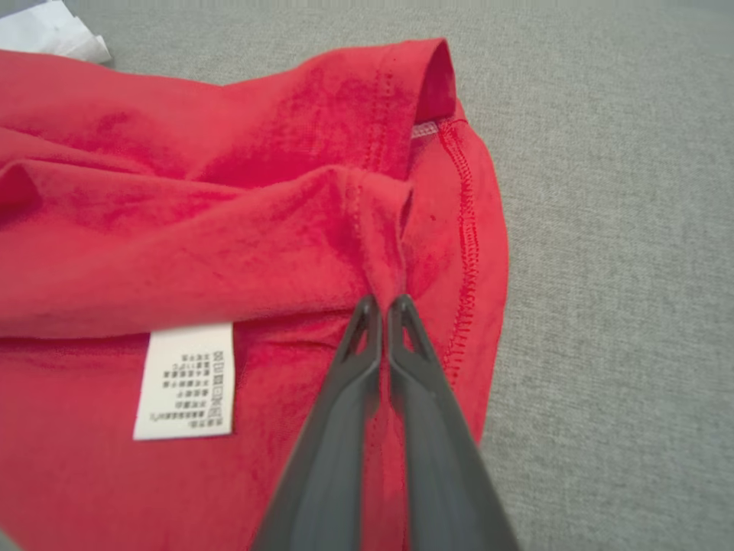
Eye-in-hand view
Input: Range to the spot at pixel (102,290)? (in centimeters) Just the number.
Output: 10.5
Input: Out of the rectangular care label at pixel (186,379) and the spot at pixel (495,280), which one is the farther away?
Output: spot at pixel (495,280)
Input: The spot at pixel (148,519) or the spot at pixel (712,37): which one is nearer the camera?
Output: spot at pixel (148,519)
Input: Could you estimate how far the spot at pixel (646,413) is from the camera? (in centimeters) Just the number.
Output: 11.6
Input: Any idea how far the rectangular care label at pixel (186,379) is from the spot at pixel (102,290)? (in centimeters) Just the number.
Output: 3.5
